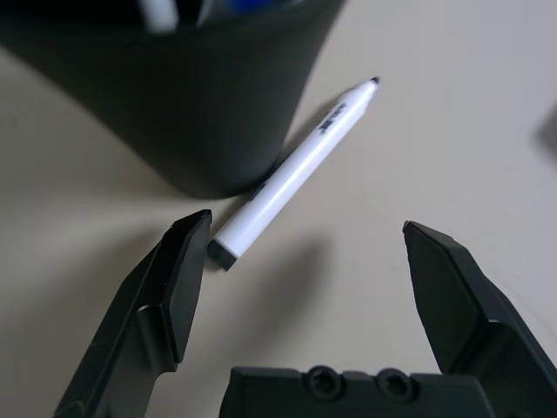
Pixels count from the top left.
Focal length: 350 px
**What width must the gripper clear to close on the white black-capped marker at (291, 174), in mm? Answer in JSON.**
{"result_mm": 14}

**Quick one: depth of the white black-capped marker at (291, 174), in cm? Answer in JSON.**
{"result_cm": 15.7}

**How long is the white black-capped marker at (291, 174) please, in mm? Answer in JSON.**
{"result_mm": 122}

